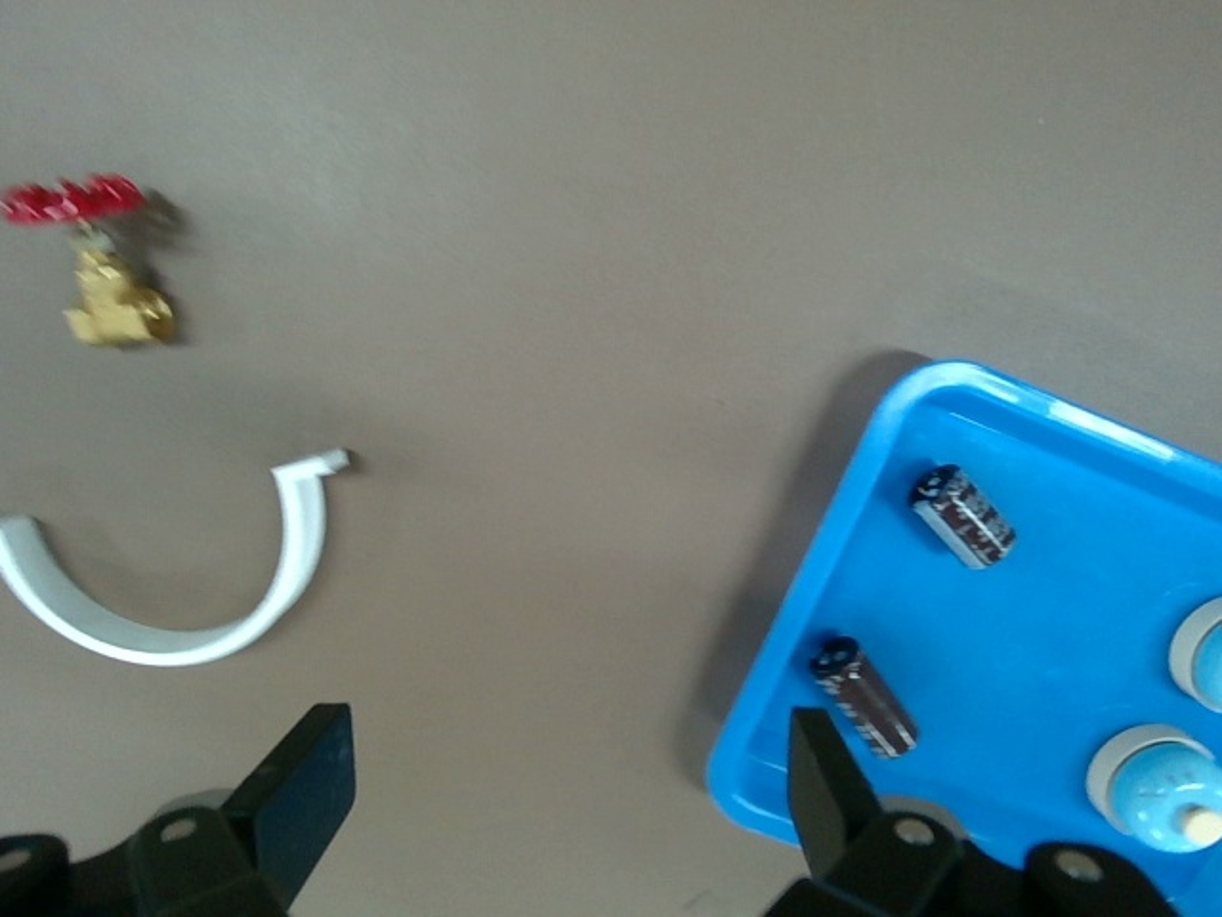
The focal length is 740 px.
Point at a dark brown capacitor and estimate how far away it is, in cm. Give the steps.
Pixel: (842, 669)
Edge pixels: (824, 644), (903, 754)
Span in the image = sqrt((903 - 824)^2 + (754 - 644)^2) = 135 px
Actual span: about 6.8 cm
Depth = focal length * actual span / span in the image = 740 * 6.8 / 135 = 37.3 cm
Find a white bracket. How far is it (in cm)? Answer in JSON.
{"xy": [31, 572], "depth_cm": 37.7}
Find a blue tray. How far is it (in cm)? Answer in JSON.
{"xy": [1024, 660], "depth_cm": 40.0}
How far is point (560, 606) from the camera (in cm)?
39.6
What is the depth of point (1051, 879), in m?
0.093
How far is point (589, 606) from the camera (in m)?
0.396
